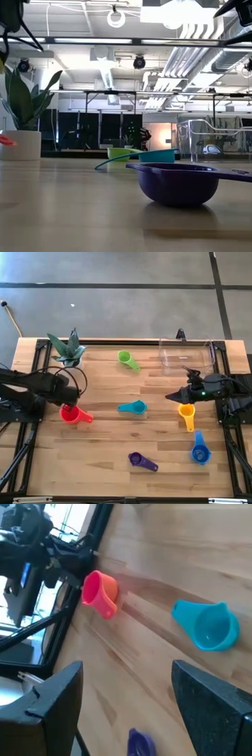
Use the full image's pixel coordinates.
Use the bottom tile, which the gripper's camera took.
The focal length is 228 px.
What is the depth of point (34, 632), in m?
0.68
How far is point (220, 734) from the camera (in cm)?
6.9
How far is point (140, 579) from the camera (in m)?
0.48
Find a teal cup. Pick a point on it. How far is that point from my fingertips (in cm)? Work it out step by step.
Where the fingertips would meet: at (130, 669), depth ≈ 10.9 cm
Teal cup: at (209, 626), depth ≈ 31.0 cm
Ahead = object depth - fingertip depth = 31.0 - 10.9 = 20.1 cm
Right of the fingertips ≈ 12.8 cm
Down from the fingertips ≈ -2.5 cm
Total distance = √(ahead² + right² + down²) = √(20.1² + 12.8² + (-2.5)²) = 24.0 cm
